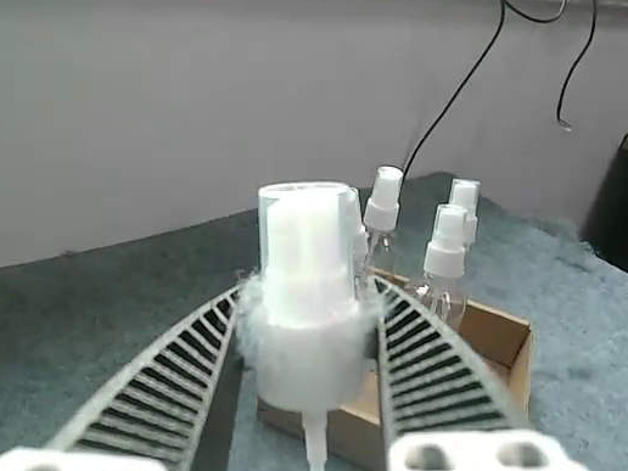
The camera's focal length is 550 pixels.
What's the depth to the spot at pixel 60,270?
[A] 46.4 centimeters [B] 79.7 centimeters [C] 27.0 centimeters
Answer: A
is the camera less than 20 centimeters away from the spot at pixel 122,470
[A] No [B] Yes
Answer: B
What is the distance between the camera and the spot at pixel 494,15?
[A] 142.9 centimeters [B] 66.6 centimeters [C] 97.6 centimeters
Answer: B
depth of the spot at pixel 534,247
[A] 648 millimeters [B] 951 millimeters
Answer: A
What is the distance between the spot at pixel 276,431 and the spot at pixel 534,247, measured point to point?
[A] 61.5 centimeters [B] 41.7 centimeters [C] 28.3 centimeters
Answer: B
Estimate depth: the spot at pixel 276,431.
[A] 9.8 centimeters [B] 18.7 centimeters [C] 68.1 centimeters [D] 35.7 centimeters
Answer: D
